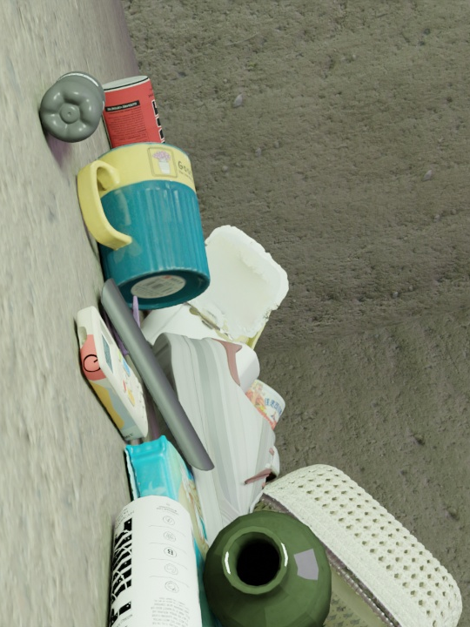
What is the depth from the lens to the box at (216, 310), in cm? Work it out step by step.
Opposite edges: (239, 228), (149, 342)
Real size across the view ≈ 13.0 cm
Size in the image = sqrt((239 - 149)^2 + (342 - 228)^2) = 145 px
Focal length ≈ 800 px
Distance = focal length * real size / size in the image = 800 * 13.0 / 145 = 71.7 cm
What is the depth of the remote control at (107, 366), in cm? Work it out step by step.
Opposite edges: (75, 315), (146, 436)
Real size across the view ≈ 8.4 cm
Size in the image = sqrt((146 - 75)^2 + (436 - 315)^2) = 140 px
Distance = focal length * real size / size in the image = 800 * 8.4 / 140 = 48.0 cm
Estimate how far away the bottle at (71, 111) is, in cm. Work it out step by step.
Opposite edges: (71, 72), (71, 143)
Real size across the view ≈ 4.6 cm
Size in the image = 143 - 72 = 71 px
Distance = focal length * real size / size in the image = 800 * 4.6 / 71 = 51.8 cm
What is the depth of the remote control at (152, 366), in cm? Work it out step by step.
Opposite edges: (103, 284), (204, 470)
Real size across the view ≈ 14.5 cm
Size in the image = sqrt((204 - 103)^2 + (470 - 284)^2) = 212 px
Distance = focal length * real size / size in the image = 800 * 14.5 / 212 = 54.7 cm
